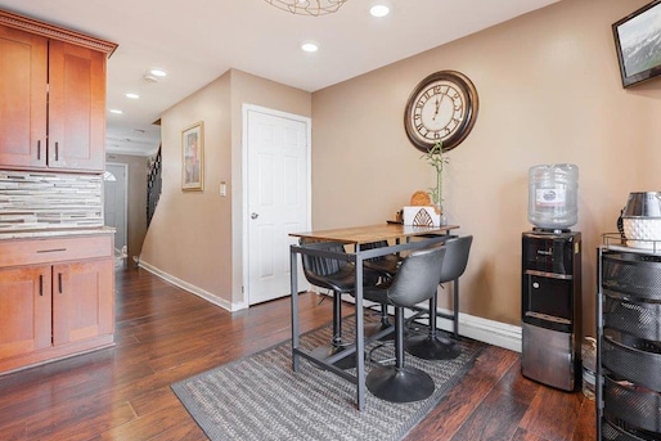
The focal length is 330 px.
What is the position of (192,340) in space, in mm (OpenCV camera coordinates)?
(-1132, 985, 2928)

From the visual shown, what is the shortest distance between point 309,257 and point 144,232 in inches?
261

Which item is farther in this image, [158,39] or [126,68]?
[126,68]

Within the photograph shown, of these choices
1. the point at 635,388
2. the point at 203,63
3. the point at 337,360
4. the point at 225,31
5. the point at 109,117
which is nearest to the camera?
the point at 635,388

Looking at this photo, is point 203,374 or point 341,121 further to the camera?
point 341,121

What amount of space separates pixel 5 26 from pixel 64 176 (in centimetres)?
115

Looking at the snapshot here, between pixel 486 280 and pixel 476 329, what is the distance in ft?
1.36

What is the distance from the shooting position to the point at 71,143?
280cm

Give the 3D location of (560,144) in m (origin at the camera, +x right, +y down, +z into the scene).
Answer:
(1.63, -0.54, 2.16)

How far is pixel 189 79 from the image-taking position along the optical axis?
3.79 m

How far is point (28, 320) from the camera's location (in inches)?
99.8

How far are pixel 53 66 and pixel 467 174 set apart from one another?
134 inches

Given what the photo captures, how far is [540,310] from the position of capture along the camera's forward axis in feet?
6.53

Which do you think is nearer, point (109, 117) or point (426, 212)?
point (426, 212)

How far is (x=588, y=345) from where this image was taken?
1936 mm

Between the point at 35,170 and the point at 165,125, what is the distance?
271cm

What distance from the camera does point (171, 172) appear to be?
4.94 metres

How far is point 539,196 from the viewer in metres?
2.06

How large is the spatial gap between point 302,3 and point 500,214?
84.7 inches

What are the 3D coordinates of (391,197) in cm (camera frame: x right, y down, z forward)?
(64, -25, 332)

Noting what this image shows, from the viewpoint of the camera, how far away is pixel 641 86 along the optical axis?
181 centimetres

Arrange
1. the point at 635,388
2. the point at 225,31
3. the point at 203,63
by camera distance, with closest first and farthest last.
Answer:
the point at 635,388, the point at 225,31, the point at 203,63

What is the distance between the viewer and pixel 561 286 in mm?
1890
